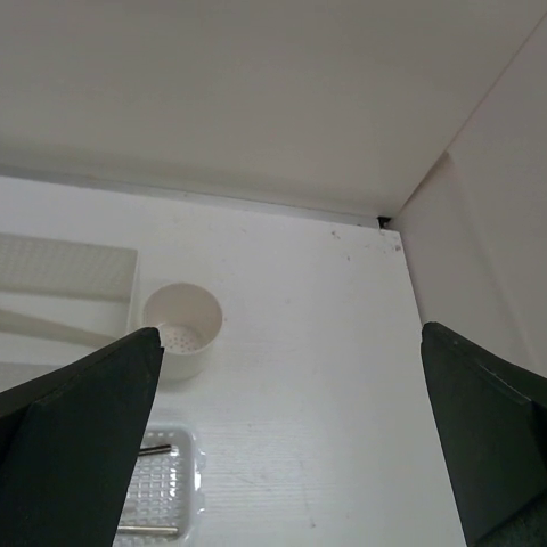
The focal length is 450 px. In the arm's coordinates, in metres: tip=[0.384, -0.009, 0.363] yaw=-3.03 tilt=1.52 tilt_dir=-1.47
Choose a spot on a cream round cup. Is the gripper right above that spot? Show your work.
Cream round cup: at (186, 313)
Going straight down, the gripper lands at: (192, 511)
Error right in the picture ≈ -0.036 m
Error up in the picture ≈ 0.178 m
Picture right, in the arm's axes = (cos(yaw), sin(yaw)) = (cos(-3.03), sin(-3.03)) = (-0.994, -0.111)
Picture up, in the arm's axes = (-sin(yaw), cos(yaw)) = (0.111, -0.994)
Move = error right × picture right + error up × picture up = -0.036 × (-0.994, -0.111) + 0.178 × (0.111, -0.994) = (0.056, -0.173) m
Target = tip + move = (0.384, -0.009) + (0.056, -0.173) = (0.440, -0.182) m
Distance to move = √(0.056² + (-0.173)²) = 0.182 m
Lined up (within 0.02 m)? 0.182 ≥ 0.02, so no
